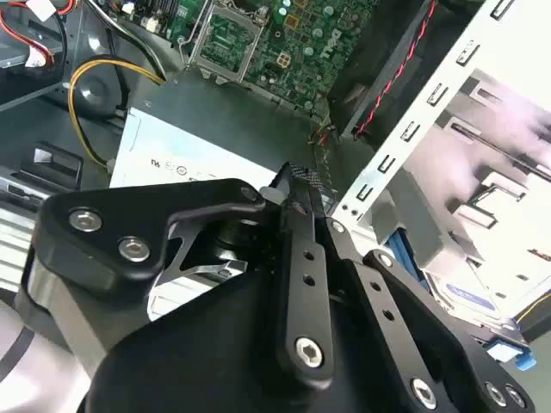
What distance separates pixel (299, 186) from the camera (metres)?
0.146 metres

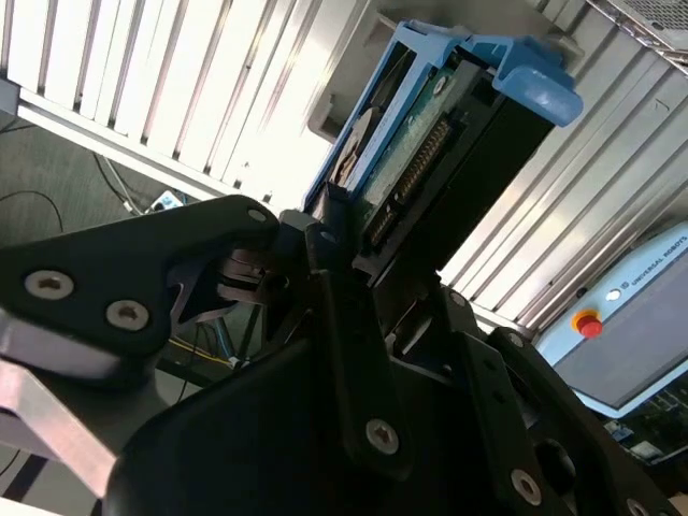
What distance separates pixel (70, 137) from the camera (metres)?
0.505 metres

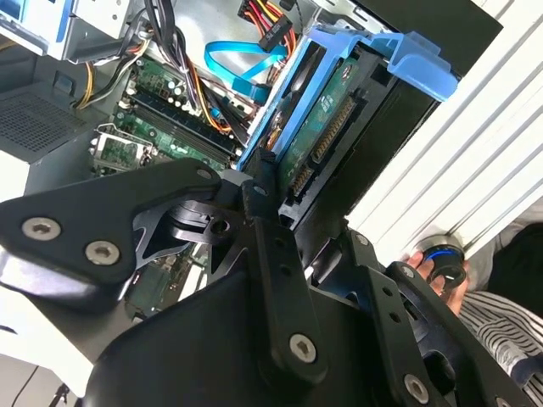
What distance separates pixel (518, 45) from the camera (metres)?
0.363 metres

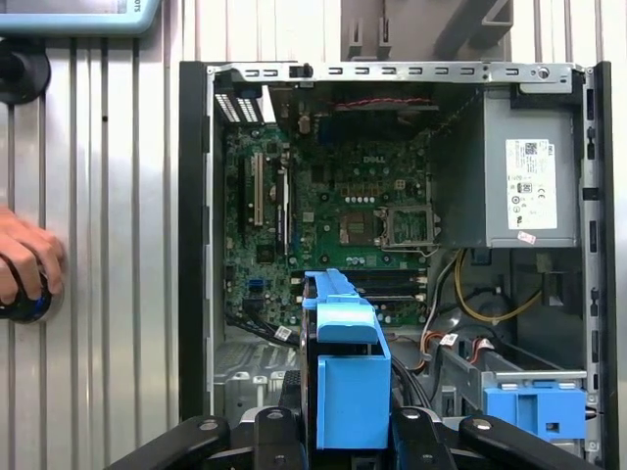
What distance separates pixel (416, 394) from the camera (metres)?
0.393 metres

